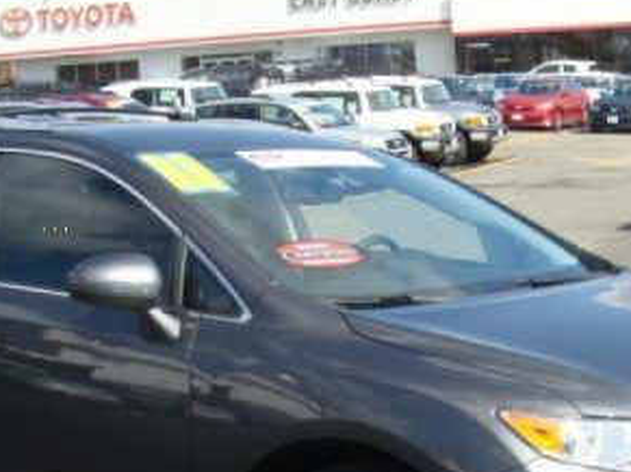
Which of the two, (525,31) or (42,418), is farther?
(525,31)

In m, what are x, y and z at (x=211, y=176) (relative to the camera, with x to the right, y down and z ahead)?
(-0.33, -0.19, 4.63)

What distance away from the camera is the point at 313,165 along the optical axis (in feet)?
16.2

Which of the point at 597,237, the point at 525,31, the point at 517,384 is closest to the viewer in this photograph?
the point at 517,384

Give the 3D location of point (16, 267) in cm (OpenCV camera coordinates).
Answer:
(-97, 10, 468)

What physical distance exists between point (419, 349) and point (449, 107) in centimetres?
2727

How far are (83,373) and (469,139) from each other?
2653cm

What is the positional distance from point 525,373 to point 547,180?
23.0m

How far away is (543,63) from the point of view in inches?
2277

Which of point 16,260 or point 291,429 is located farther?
point 16,260

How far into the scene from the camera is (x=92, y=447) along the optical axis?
4.28 meters

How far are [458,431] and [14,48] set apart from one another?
6587cm

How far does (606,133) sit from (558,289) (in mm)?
37116

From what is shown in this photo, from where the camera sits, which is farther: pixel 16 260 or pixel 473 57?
pixel 473 57

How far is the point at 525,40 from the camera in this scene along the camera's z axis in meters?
61.2

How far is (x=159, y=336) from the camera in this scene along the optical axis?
418cm

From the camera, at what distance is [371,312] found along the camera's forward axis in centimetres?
405

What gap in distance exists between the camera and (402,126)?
2790 cm

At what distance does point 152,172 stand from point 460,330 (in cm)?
119

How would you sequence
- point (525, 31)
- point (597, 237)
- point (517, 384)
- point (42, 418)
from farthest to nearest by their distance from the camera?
1. point (525, 31)
2. point (597, 237)
3. point (42, 418)
4. point (517, 384)

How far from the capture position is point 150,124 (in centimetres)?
516

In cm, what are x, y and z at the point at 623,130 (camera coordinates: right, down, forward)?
(858, -292, 4079)

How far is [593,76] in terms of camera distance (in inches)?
1934
